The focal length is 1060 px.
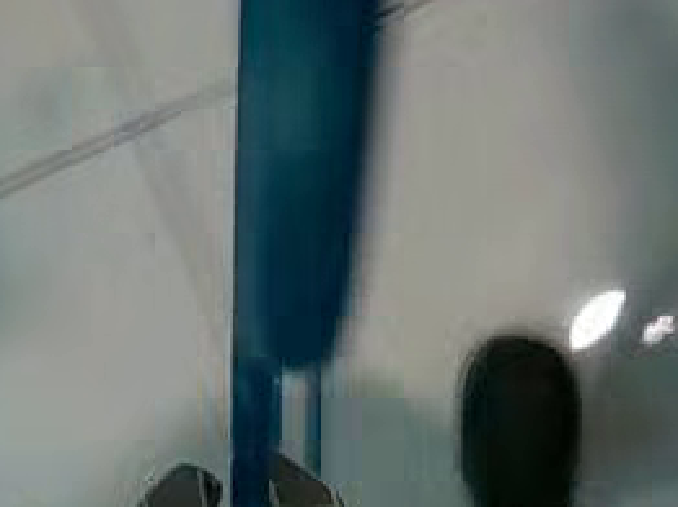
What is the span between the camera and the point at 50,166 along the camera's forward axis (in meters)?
0.692

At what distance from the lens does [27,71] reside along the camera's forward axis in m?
0.696

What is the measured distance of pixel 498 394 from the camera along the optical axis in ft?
2.060

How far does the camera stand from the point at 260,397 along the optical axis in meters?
0.089

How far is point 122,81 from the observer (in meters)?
0.687

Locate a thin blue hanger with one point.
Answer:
(304, 71)

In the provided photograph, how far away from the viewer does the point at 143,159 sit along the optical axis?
2.248ft

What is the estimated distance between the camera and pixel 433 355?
2.243 feet

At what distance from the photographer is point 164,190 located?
0.683 meters
